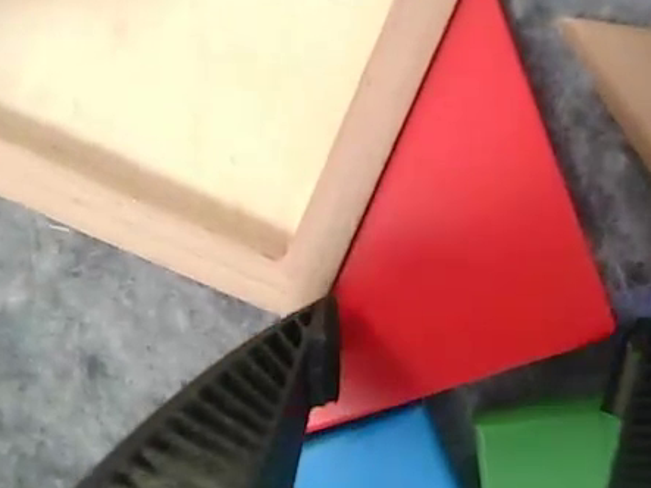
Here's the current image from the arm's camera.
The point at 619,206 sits 12.0 centimetres from the camera.
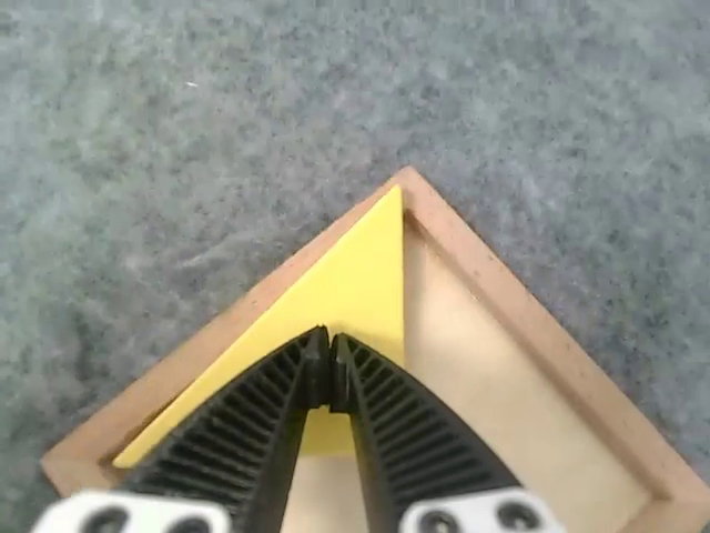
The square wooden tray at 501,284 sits 14.0 centimetres from the camera.
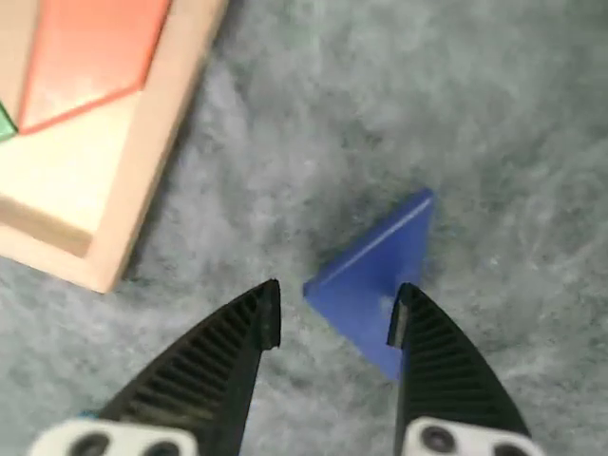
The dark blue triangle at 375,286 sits 13.1 centimetres from the camera.
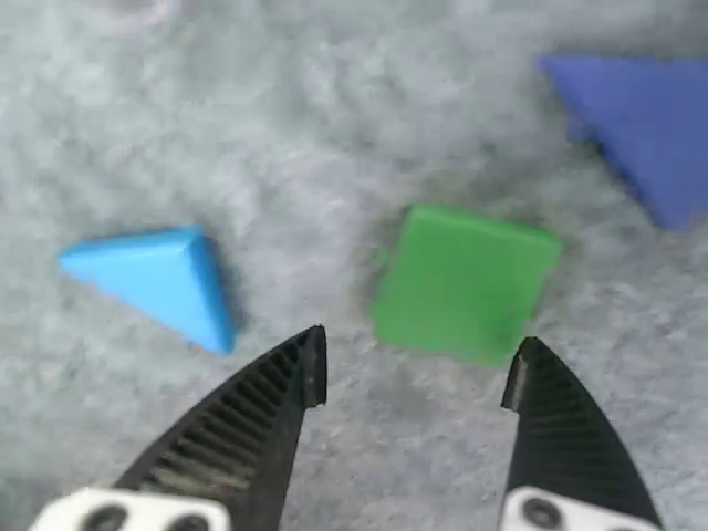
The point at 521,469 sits 8.4 centimetres from the camera.
